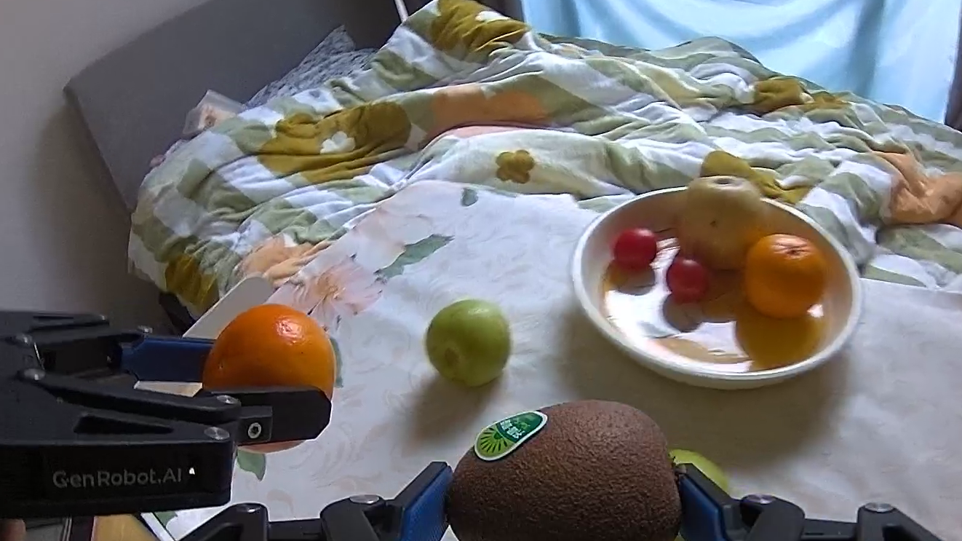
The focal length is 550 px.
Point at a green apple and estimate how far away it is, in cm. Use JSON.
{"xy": [467, 341], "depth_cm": 30.6}
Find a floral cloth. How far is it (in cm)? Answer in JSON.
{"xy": [915, 408], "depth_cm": 28.6}
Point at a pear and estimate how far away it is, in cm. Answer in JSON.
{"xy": [721, 217], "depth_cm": 34.4}
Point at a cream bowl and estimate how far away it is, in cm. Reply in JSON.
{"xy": [835, 325], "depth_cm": 31.7}
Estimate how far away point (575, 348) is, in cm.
34.7
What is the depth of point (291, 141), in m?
0.931
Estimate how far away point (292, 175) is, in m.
0.914
